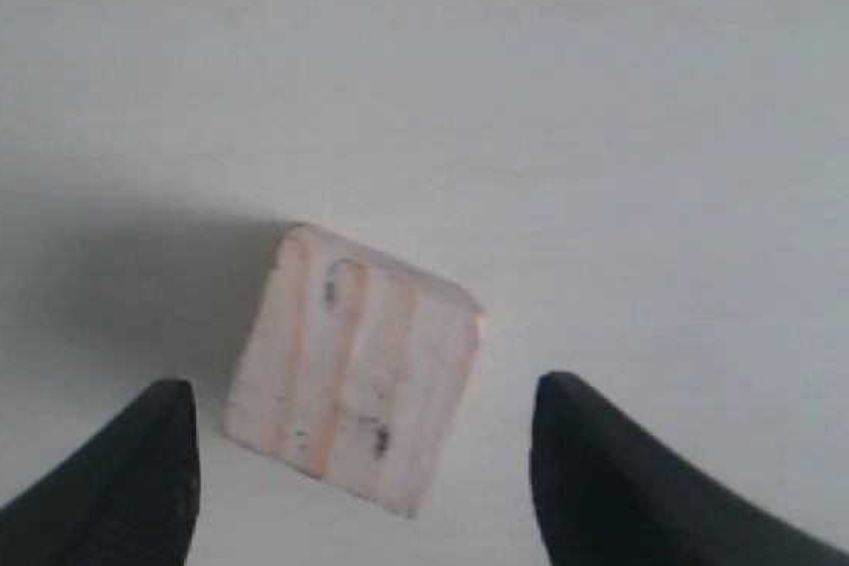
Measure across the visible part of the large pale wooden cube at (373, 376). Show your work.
True size: about 4.8 cm
Opposite edges: (253, 330), (455, 407)
Apparent size = sqrt((455 - 253)^2 + (407 - 330)^2) = 216 px
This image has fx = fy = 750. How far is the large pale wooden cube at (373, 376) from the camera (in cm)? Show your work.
Depth = focal length * true size / apparent size = 750 * 4.8 / 216 = 16.7 cm
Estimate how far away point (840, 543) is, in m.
0.212
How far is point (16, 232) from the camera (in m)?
0.224
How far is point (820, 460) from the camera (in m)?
0.211
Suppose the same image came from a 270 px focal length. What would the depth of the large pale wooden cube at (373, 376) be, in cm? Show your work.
Depth = focal length * true size / apparent size = 270 * 4.8 / 216 = 6.0 cm
